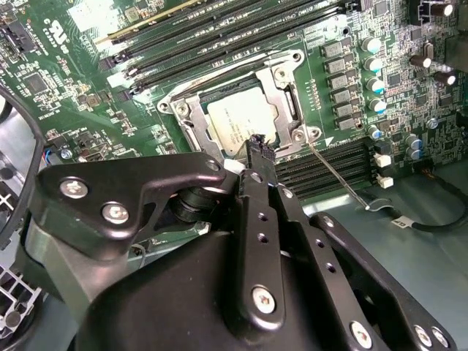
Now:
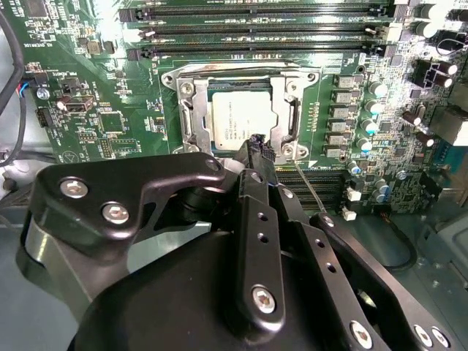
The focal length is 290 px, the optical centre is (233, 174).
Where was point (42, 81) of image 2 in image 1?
[61, 144]
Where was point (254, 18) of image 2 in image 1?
[221, 22]
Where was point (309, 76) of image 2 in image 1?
[294, 57]
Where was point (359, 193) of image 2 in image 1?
[388, 156]
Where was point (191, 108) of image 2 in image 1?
[192, 125]
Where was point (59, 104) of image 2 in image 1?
[80, 158]
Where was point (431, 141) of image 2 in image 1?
[452, 78]
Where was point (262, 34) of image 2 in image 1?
[233, 34]
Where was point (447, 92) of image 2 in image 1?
[454, 19]
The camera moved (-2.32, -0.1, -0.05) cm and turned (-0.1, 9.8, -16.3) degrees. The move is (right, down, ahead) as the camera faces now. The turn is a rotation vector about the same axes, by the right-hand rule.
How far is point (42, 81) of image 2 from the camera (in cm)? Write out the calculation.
Same point in image 1: (61, 144)
Lens distortion: small
With the camera's turn undone = (61, 144) rotated by (0.1, -9.8, 16.3) degrees = (5, 79)
Parallax in x = 5 − 42 = -37 px
Pixels from centre = 5 − 233 = -228 px
Depth = (focal length × move right − pixels from centre × move ahead) ÷ parallax = (290 × (-2.32) − (-228) × (-0.05)) ÷ (-37) = (-672.8 − 11.4) ÷ (-37) = -684.2 ÷ (-37) = 18.5 cm
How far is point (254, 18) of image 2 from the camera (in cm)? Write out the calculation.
Same point in image 1: (221, 22)
Lens distortion: small
With the camera's turn undone = (221, 22) rotated by (0.1, -9.8, 16.3) degrees = (215, 16)
Parallax in x = 215 − 254 = -39 px
Pixels from centre = 215 − 233 = -18 px
Depth = (focal length × move right − pixels from centre × move ahead) ÷ parallax = (290 × (-2.32) − (-18) × (-0.05)) ÷ (-39) = (-672.8 − 0.9) ÷ (-39) = -673.7 ÷ (-39) = 17.3 cm
